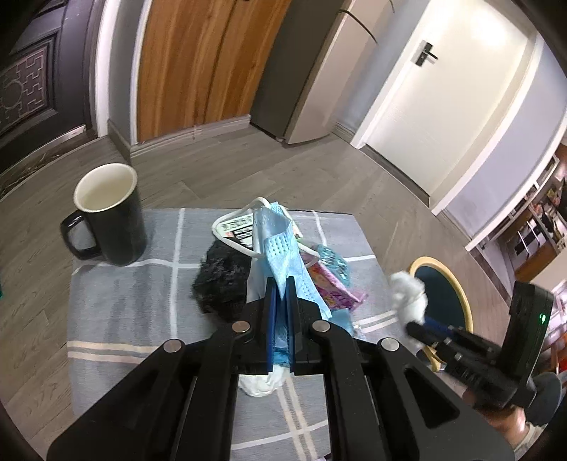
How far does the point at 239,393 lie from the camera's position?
198 mm

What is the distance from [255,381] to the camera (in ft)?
0.663

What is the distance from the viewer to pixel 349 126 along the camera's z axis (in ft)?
4.461

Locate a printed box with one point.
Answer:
(236, 229)

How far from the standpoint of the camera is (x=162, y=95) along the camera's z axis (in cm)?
54.1

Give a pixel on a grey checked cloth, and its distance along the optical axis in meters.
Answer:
(127, 301), 0.216 meters

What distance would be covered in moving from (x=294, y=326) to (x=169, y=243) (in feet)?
0.888

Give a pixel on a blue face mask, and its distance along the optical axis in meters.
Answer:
[275,245], 0.117 meters

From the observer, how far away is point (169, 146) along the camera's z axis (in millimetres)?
742

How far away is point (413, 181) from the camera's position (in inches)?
58.88

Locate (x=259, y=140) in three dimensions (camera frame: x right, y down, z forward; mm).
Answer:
(-105, -449, 1004)

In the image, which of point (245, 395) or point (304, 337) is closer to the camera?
point (304, 337)

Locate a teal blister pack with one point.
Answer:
[335,261]

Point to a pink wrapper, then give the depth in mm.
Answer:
(333, 289), 273 mm

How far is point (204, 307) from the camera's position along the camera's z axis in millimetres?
253

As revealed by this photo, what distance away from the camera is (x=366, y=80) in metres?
1.095

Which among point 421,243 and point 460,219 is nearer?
point 421,243

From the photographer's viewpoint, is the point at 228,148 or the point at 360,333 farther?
the point at 228,148

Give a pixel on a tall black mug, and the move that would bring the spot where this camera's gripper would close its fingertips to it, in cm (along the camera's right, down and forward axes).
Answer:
[110,220], offset (-17.9, -4.7, 4.6)

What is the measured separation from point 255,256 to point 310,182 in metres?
0.841

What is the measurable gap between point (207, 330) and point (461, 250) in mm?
1627

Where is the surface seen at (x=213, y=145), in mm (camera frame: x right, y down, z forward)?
(-293, -374, 859)

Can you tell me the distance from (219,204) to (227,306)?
0.505 metres
